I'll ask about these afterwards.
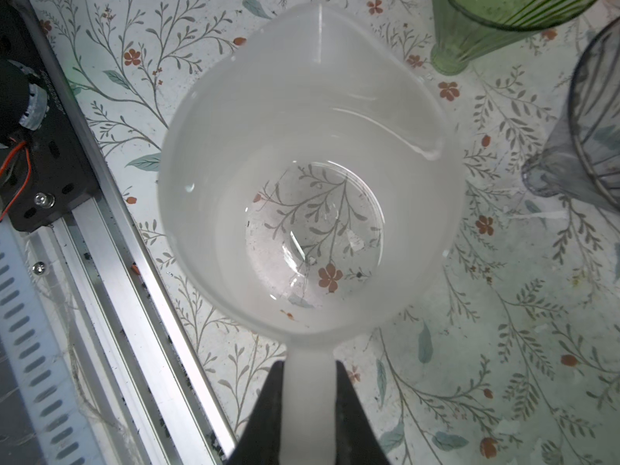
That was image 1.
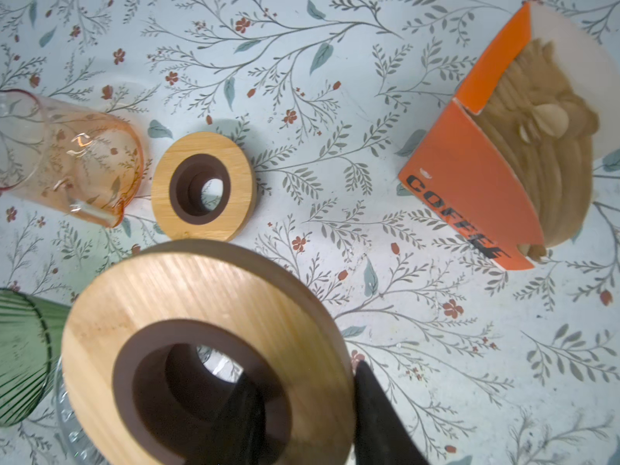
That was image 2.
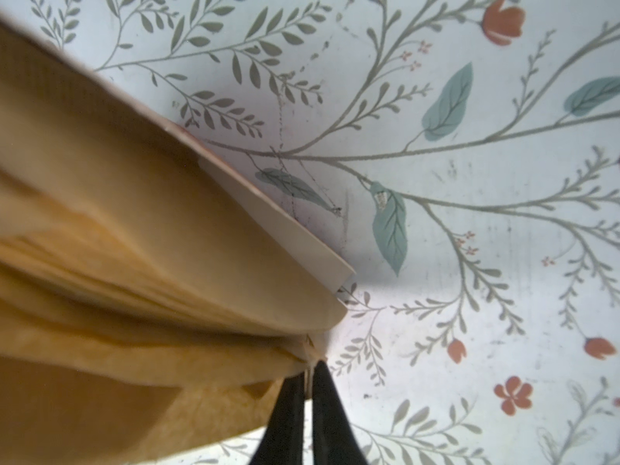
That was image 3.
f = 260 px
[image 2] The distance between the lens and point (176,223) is 234 mm.
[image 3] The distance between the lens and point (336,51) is 113 mm.
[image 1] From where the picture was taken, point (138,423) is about 196 mm away.
